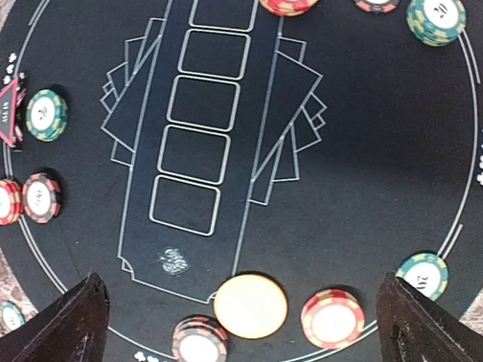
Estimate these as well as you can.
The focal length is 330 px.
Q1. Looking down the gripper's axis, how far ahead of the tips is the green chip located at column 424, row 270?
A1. 6.5 cm in the pointing direction.

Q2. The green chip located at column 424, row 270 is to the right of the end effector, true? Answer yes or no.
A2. yes

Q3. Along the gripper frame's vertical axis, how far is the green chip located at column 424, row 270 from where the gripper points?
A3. The gripper should go 7.3 cm down.

